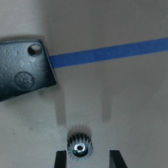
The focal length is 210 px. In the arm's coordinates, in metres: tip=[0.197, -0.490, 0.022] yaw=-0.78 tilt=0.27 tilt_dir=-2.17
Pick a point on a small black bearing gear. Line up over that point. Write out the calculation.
Small black bearing gear: pixel (79, 147)
Where the gripper would land: (84, 143)
Gap right in the image: about -0.004 m
Gap up in the image: about -0.006 m
Image right, in the arm's axes = (cos(yaw), sin(yaw)) = (cos(-0.78), sin(-0.78)) = (0.711, -0.703)
Image up, in the arm's axes = (-sin(yaw), cos(yaw)) = (0.703, 0.711)
Move = gap right * image right + gap up * image up = -0.004 * (0.711, -0.703) + (-0.006) * (0.703, 0.711) = (-0.007, -0.001) m
Target = tip + move = (0.197, -0.490) + (-0.007, -0.001) = (0.190, -0.491) m
Length of the move = sqrt((-0.007)^2 + (-0.001)^2) = 0.007 m
Lined up before the move (within 0.02 m)? 0.007 < 0.02, so yes
